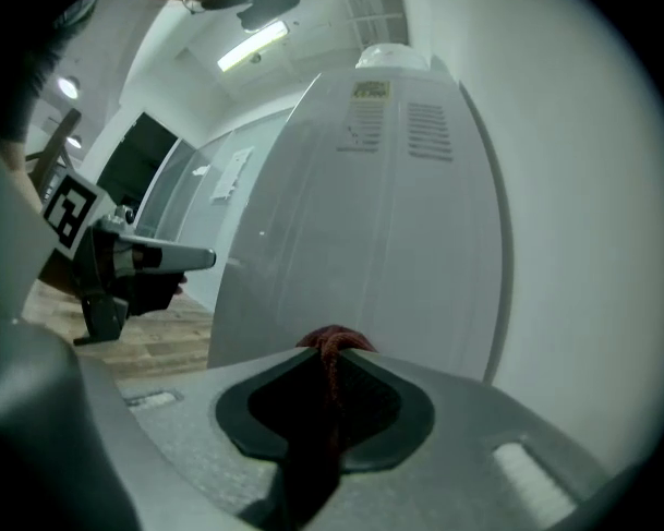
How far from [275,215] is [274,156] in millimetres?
102

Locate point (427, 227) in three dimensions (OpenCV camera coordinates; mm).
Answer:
(82, -33, 129)

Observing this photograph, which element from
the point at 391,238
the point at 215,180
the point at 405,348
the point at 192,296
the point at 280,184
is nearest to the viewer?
the point at 405,348

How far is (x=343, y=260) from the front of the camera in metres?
0.144

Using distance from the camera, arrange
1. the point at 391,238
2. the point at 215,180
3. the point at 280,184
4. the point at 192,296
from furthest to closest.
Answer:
the point at 215,180, the point at 192,296, the point at 280,184, the point at 391,238

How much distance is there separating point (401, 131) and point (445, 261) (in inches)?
6.27

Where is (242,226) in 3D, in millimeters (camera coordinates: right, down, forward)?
(-112, -49, 189)

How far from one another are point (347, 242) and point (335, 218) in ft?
0.091

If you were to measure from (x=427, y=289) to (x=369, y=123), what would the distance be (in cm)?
20.8

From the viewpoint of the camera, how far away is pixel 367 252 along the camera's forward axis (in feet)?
0.457

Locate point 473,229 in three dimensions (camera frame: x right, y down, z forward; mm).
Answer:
(123, -32, 117)

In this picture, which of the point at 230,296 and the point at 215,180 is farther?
the point at 215,180

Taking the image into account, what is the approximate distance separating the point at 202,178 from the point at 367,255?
268.7cm

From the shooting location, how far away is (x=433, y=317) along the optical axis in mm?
114

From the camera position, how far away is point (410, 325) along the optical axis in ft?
0.386

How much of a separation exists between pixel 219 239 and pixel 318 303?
154.7cm

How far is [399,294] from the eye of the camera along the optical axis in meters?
0.125

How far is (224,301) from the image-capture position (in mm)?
176

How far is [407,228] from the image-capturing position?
0.439 feet

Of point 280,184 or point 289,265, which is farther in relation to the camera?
point 280,184

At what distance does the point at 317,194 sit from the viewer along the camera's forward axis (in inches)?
6.54

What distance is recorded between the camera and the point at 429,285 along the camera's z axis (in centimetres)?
12.0

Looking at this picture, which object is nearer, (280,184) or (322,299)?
(322,299)
